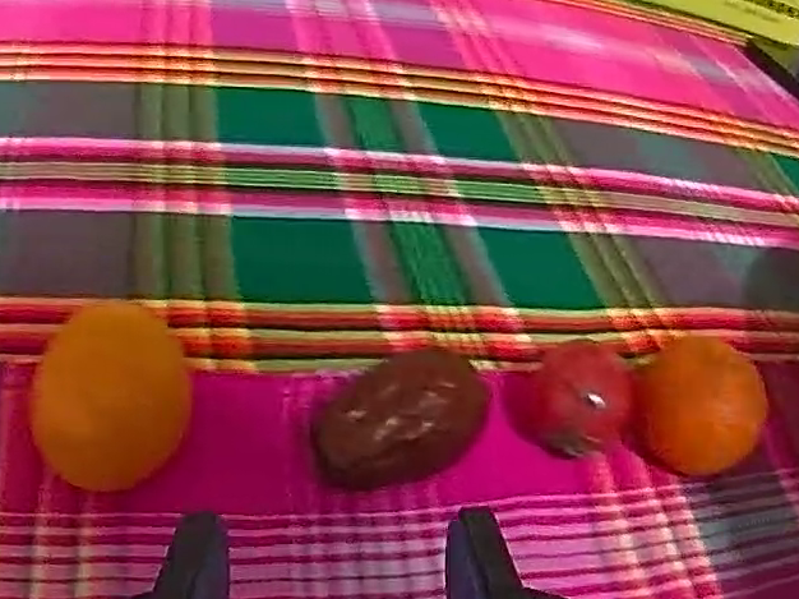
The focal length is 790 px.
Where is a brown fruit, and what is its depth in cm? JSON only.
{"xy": [401, 418], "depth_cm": 16.2}
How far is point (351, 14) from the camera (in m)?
0.344
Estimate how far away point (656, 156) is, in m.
0.306
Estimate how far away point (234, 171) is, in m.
0.244
